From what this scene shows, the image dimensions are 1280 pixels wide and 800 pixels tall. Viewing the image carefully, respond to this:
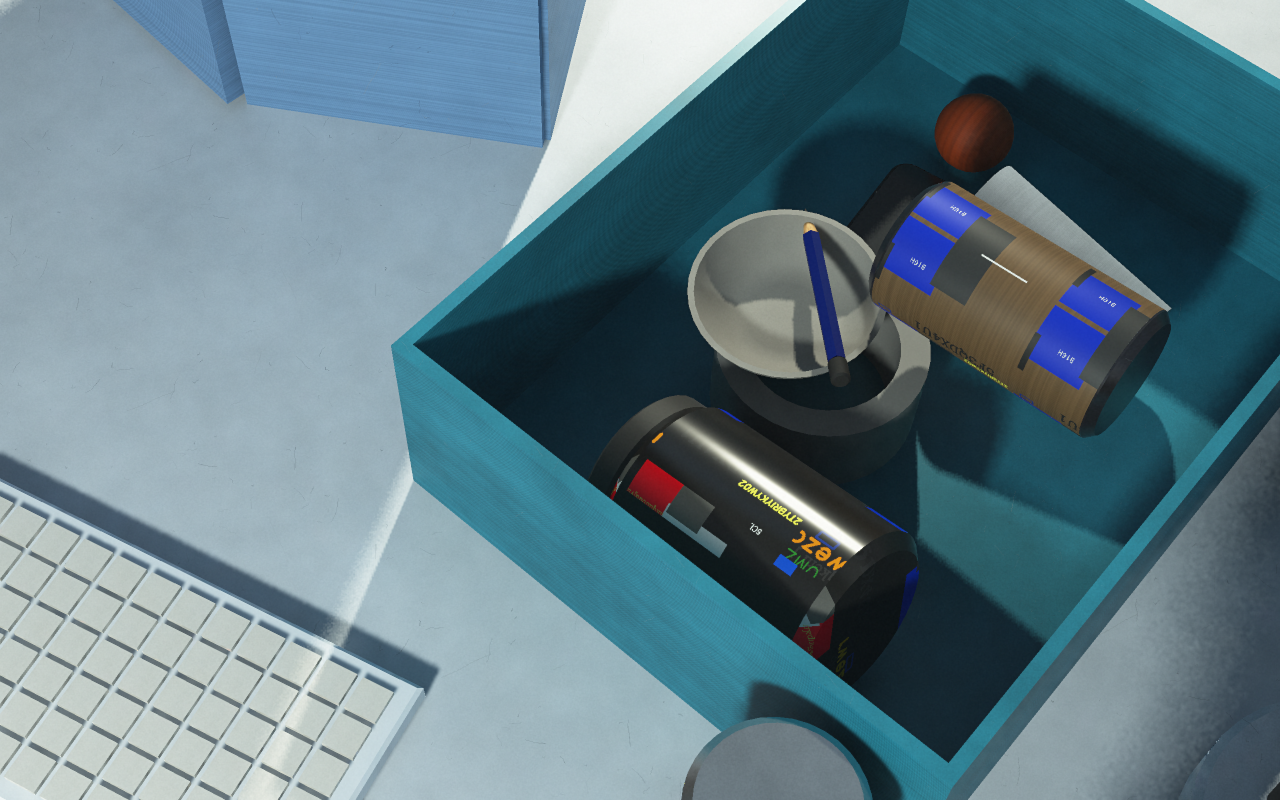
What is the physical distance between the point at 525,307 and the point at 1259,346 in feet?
1.271

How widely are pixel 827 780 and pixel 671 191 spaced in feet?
1.096

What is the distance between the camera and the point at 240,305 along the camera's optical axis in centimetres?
91.9

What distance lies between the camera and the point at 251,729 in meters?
0.779

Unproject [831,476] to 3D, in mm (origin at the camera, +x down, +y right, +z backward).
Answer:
(37, 94, -861)

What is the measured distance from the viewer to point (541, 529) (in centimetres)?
78.9

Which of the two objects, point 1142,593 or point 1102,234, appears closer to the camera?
point 1142,593

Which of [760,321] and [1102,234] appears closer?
[760,321]

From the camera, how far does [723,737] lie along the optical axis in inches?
27.01

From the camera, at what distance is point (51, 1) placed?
1.028 metres

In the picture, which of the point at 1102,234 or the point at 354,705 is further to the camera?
the point at 1102,234

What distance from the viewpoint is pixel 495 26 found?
90.4 cm

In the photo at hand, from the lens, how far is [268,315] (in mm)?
916

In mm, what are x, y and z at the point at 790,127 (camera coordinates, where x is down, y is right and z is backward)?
(-150, 83, -967)

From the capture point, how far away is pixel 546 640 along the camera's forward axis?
824 millimetres

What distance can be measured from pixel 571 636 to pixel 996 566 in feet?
0.680

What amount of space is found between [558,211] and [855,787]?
0.966 feet
